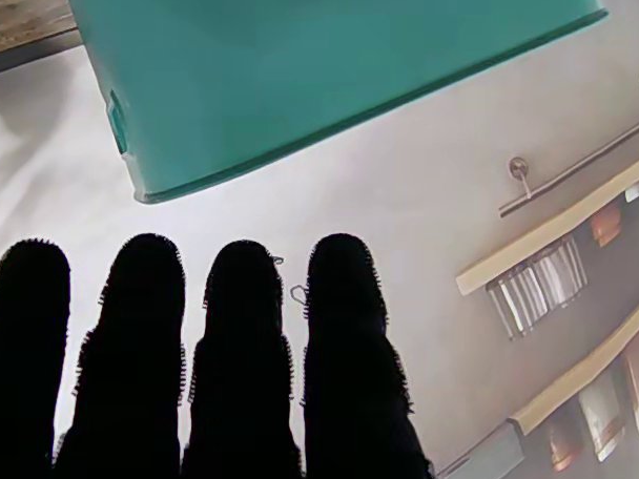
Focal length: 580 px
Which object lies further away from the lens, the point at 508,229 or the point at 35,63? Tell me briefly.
I'd go with the point at 508,229.
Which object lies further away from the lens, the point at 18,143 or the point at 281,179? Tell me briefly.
I'd go with the point at 281,179.
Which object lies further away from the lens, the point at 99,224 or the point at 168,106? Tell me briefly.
I'd go with the point at 99,224.
